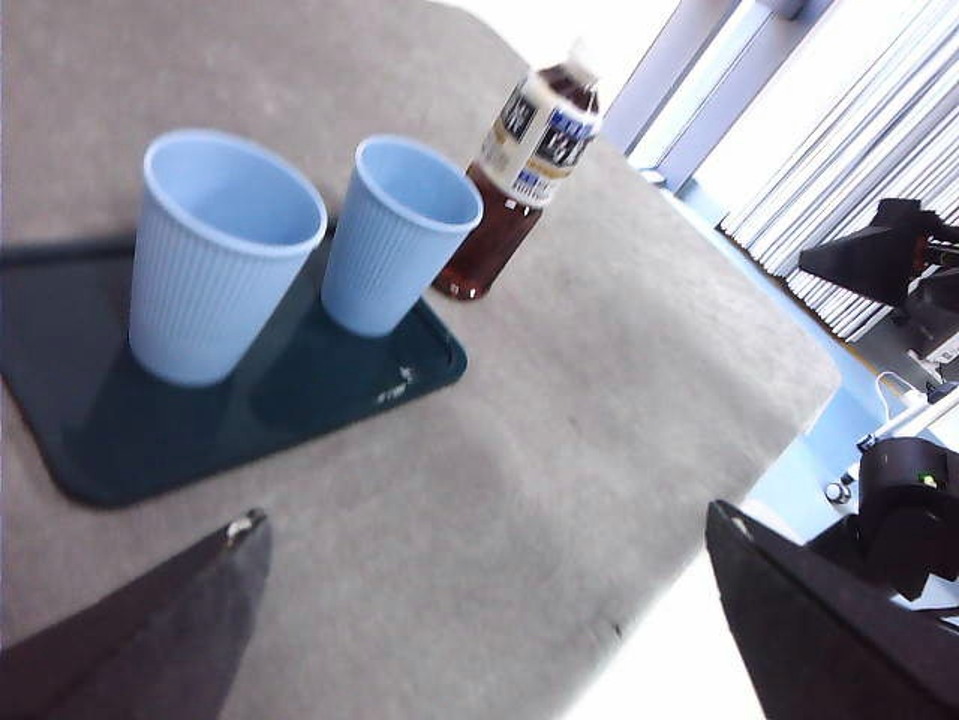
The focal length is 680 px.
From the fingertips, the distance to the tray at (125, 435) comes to twenty-eight centimetres.
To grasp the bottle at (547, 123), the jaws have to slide right.
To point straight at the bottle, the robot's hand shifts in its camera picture up.
